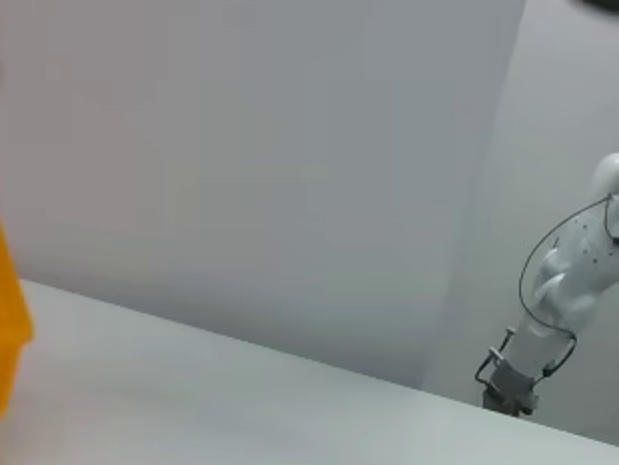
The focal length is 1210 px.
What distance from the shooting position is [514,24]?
780mm

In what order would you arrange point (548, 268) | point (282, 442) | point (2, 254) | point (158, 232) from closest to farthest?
point (2, 254), point (282, 442), point (158, 232), point (548, 268)

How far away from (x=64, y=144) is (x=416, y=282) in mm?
251

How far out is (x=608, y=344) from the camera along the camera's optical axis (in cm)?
252.9

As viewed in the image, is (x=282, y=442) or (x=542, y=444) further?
(x=542, y=444)

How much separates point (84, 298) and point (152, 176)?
0.305ft

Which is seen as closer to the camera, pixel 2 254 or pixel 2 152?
pixel 2 254

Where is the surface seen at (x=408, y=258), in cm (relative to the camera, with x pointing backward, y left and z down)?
(-80.8, -6.6, 1.7)

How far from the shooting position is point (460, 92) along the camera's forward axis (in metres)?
0.790

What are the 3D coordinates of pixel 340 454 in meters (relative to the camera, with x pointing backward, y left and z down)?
(-0.616, -0.016, 0.114)

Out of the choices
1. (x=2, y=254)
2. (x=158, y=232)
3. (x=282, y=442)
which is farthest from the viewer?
(x=158, y=232)

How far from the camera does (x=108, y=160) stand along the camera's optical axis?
0.816 meters

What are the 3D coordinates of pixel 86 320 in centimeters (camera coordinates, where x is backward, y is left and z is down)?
(-74.5, 13.7, 5.4)

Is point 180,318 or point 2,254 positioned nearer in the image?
point 2,254

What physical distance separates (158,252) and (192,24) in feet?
0.497

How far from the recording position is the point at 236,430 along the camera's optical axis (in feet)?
2.014

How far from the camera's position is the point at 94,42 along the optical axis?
80.6 centimetres

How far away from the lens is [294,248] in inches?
31.98

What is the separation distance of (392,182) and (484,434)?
0.184 metres

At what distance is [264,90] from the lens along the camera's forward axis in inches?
31.51

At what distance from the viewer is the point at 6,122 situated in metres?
0.819

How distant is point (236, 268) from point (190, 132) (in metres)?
0.095

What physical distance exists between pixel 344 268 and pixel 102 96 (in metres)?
0.196
